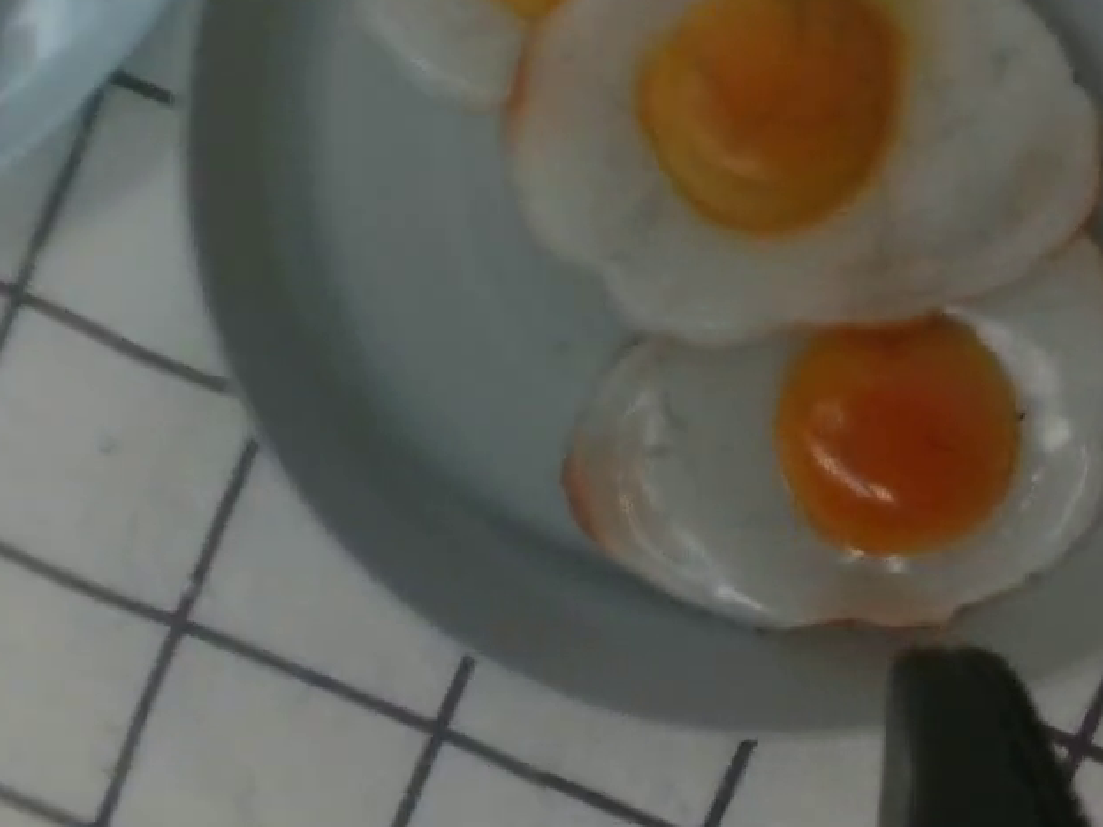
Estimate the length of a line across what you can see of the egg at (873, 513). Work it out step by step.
Real size ≈ 4.8 cm
Endpoints: (831, 329), (900, 627)
Apparent size = sqrt((900 - 831)^2 + (627 - 329)^2) = 306 px
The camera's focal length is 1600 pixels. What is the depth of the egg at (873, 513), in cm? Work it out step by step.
Depth = focal length * real size / apparent size = 1600 * 4.8 / 306 = 25.1 cm
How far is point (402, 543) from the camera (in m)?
0.258
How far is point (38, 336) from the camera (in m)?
0.276
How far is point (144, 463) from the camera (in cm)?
27.5
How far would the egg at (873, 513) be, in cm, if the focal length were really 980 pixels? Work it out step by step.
Depth = focal length * real size / apparent size = 980 * 4.8 / 306 = 15.4 cm
